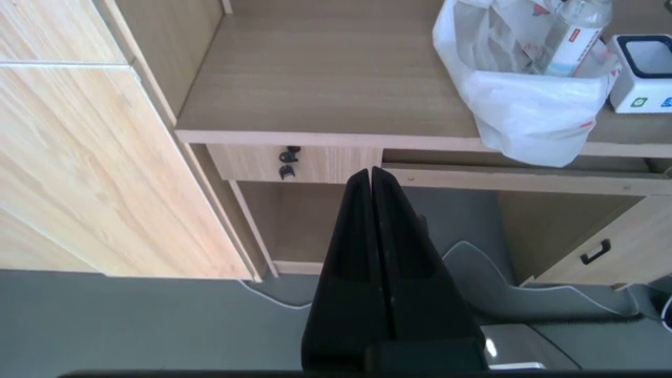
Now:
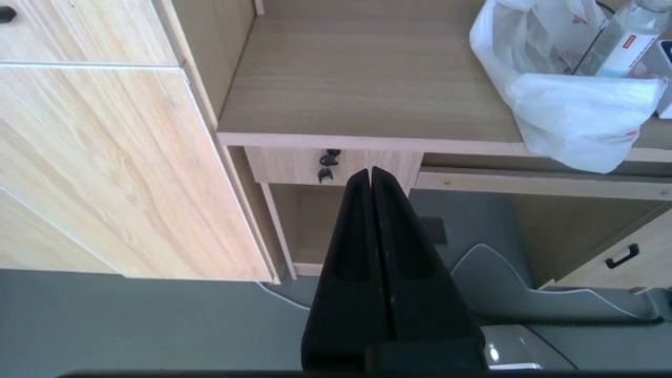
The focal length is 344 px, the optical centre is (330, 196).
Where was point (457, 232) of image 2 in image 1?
[439, 230]
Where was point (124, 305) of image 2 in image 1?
[106, 303]
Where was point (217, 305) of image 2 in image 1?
[199, 303]
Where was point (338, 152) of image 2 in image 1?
[298, 149]
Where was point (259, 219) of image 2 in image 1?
[232, 217]
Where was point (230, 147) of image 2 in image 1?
[192, 145]
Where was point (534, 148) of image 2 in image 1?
[489, 143]
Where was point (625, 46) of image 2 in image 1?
[571, 40]
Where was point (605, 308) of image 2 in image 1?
[586, 304]
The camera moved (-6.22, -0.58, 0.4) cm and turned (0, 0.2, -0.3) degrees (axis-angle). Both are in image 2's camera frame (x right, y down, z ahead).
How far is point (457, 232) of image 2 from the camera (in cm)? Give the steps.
Match in image 1: (439, 230)
Lens distortion: small
Corrected for the turn = (439, 230) rotated by (0, -0.2, 0.3) degrees = (438, 231)
Shift in x = 438 − 457 = -19 px
Pixels from centre = 438 − 330 = 108 px
Depth = (focal length × move right − pixels from centre × move ahead) ÷ shift = (344 × (-6.22) − 108 × 0.4) ÷ (-19) = (-2139.68 − 43.2) ÷ (-19) = -2182.88 ÷ (-19) = 114.9 cm
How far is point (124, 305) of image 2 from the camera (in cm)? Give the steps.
Match in image 1: (106, 303)
Lens distortion: small
Corrected for the turn = (106, 303) rotated by (0, -0.2, 0.3) degrees = (104, 302)
Shift in x = 104 − 124 = -20 px
Pixels from centre = 104 − 330 = -226 px
Depth = (focal length × move right − pixels from centre × move ahead) ÷ shift = (344 × (-6.22) − (-226) × 0.4) ÷ (-20) = (-2139.68 − (-90.4)) ÷ (-20) = -2049.28 ÷ (-20) = 102.5 cm
